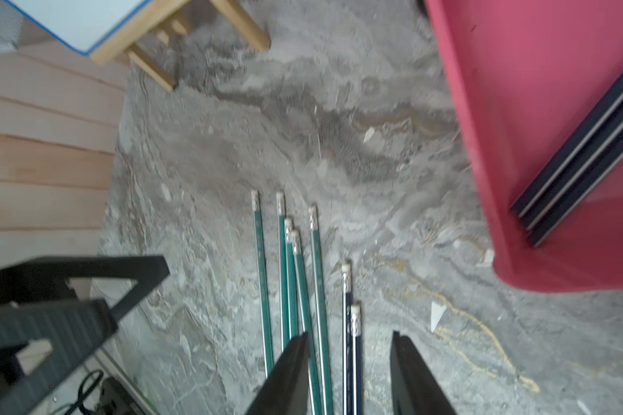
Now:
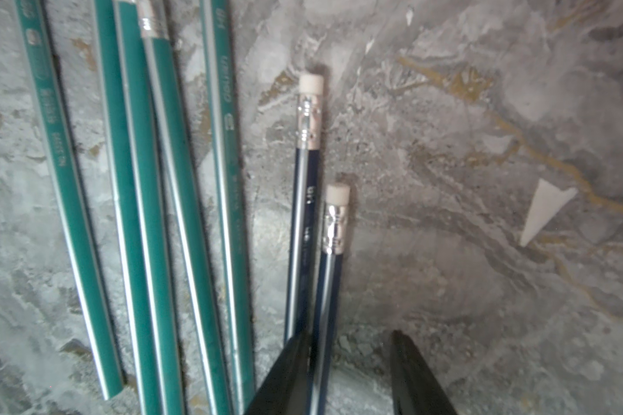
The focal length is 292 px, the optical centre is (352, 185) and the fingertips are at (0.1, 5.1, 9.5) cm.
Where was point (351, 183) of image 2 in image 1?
[363, 304]
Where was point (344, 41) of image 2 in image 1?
[356, 251]
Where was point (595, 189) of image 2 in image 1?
[453, 305]
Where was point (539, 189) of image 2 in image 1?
[432, 306]
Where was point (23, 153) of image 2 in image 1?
[250, 295]
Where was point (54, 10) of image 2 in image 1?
[266, 242]
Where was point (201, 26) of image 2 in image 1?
[310, 247]
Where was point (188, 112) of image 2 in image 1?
[306, 277]
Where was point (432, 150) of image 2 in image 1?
[391, 290]
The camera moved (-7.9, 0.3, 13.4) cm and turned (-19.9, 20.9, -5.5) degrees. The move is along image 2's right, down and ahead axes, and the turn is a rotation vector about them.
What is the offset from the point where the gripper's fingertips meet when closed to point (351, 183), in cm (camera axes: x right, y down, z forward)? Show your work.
In image 1: (363, 304)
Lens distortion: small
With the camera's turn undone = (363, 304) rotated by (19.9, -20.9, 5.5) degrees = (249, 195)
Disparity in x = 249 − 351 = -102 px
Pixels from centre = 249 − 352 = -103 px
Depth = (focal length × move right − pixels from centre × move ahead) / disparity = (292 × (-7.9) − (-103) × 13.4) / (-102) = (-2306.8 − (-1380.2)) / (-102) = -926.6 / (-102) = 9.1 cm
Right of the camera = (x − centre x) × depth / focal length = (351 − 352) × 9.1 / 292 = 0.0 cm
Down from the camera = (y − centre y) × depth / focal length = (183 − 185) × 9.1 / 292 = -0.1 cm
Offset = (right, down, depth) − fingertips = (0.0, -0.1, 9.1) − (0.1, 5.1, 9.5) = (-0.1, -5.2, -0.4) cm
If I closed now, would that point be between the fingertips? no
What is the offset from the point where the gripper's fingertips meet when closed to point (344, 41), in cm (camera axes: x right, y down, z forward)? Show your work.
In image 1: (356, 251)
Lens distortion: small, but non-square pixels can throw off triangulation
Depth ≈ 8.3 cm
Right of the camera ≈ -0.2 cm
Down from the camera ≈ -3.8 cm
Offset = (right, down, depth) − fingertips = (-0.2, -3.8, 8.3) − (0.1, 5.1, 9.5) = (-0.3, -8.9, -1.2) cm
If I closed now, would that point be between the fingertips? no
